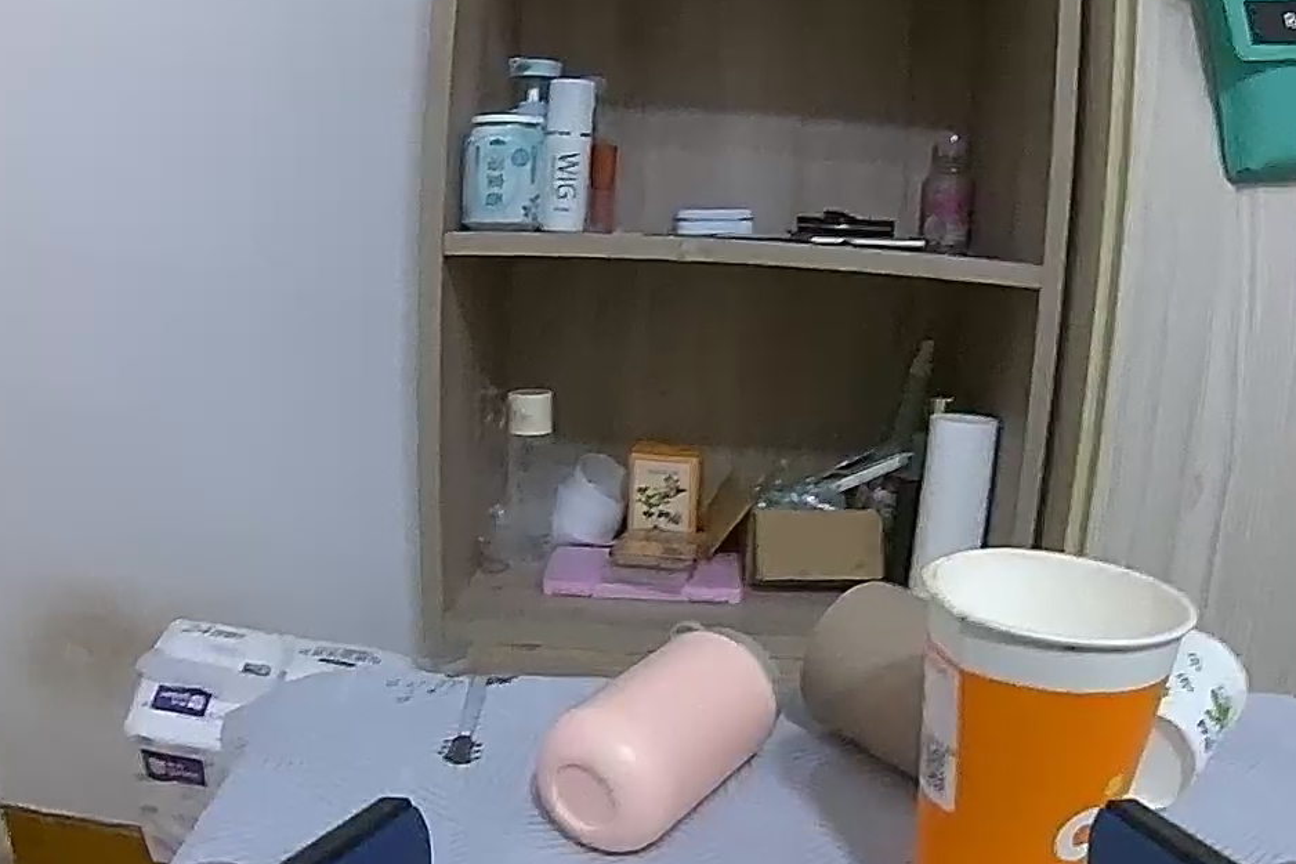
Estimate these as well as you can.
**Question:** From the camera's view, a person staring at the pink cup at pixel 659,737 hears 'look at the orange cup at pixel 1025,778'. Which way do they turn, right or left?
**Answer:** right

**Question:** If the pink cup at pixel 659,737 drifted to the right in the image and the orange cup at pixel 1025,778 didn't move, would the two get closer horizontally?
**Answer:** yes

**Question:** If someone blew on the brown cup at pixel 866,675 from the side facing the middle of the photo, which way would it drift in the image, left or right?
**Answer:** right

